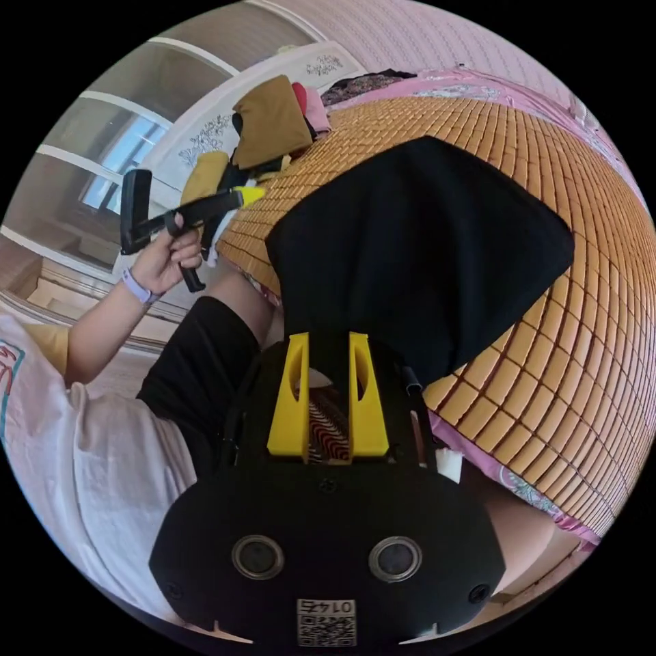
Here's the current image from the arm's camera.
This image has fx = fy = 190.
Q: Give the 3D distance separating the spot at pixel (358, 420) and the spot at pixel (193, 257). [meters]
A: 0.296 meters
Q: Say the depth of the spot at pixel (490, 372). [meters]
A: 0.131 meters
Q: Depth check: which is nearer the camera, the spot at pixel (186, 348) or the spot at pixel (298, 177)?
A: the spot at pixel (186, 348)
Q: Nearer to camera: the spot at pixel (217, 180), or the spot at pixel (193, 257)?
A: the spot at pixel (193, 257)
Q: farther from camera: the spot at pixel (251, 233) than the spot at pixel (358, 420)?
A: yep
